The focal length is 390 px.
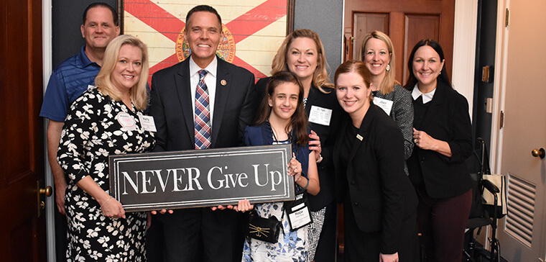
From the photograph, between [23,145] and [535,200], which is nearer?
[23,145]

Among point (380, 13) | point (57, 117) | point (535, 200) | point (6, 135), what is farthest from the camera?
point (380, 13)

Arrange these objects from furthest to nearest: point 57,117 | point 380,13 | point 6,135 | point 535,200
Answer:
point 380,13
point 535,200
point 57,117
point 6,135

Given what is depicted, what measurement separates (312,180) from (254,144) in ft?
1.21

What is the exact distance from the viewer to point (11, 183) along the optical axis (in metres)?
1.86

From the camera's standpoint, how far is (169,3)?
2781 millimetres

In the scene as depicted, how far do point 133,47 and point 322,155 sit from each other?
1226 mm

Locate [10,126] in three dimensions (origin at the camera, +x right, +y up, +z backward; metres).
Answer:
(-1.28, 0.02, -1.88)

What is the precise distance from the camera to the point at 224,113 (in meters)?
2.21

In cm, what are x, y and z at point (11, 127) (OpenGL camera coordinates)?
(-128, 2, -189)

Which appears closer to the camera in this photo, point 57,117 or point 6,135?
point 6,135

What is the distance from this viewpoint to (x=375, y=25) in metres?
3.71

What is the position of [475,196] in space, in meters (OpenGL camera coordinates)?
(1.48, -0.48, -2.84)

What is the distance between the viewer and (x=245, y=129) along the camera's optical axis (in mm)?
2148

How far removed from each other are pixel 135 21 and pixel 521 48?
3061 millimetres

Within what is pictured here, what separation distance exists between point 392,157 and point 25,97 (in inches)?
76.0

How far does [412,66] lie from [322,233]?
4.02 feet

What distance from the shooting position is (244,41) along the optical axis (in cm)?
284

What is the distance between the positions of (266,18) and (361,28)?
127cm

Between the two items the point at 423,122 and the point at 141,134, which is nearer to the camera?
the point at 141,134

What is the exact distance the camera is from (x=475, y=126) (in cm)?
396

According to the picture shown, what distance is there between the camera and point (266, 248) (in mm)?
2018

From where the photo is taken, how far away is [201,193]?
188 cm
